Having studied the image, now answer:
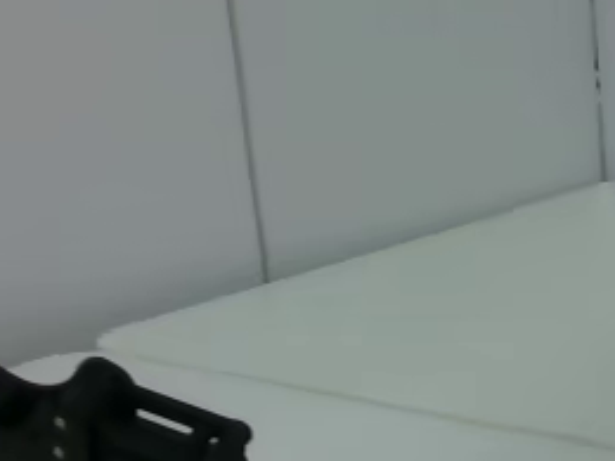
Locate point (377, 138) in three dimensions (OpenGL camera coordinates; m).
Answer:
(0.057, 0.075, -1.163)

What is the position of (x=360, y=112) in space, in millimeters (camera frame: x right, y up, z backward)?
(43, 95, -1150)

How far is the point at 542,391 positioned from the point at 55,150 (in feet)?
1.382

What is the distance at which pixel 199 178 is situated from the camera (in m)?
1.065

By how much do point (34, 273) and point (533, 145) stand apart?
0.489 metres

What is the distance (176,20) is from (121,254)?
17.3 cm

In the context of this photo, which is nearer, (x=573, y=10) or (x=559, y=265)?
(x=559, y=265)

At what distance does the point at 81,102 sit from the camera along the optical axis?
1004 millimetres

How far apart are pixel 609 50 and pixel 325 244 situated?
0.353m

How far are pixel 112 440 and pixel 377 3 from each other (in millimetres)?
781

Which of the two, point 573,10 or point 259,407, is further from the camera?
point 573,10

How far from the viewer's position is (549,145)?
128.3 centimetres

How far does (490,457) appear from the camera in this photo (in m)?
0.634

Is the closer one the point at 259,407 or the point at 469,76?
the point at 259,407

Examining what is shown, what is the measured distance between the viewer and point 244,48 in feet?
3.544

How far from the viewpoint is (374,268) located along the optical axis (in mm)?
1095

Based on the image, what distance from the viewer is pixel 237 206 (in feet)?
3.565

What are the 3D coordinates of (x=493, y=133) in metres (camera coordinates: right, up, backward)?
(0.161, 0.085, -1.241)

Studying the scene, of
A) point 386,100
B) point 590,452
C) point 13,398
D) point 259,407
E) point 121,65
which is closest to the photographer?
point 13,398

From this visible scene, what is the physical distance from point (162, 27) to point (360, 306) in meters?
0.251

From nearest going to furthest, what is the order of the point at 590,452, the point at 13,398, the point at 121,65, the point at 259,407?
the point at 13,398 → the point at 590,452 → the point at 259,407 → the point at 121,65

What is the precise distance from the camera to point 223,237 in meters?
1.081

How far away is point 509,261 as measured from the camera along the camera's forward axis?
106.2 centimetres
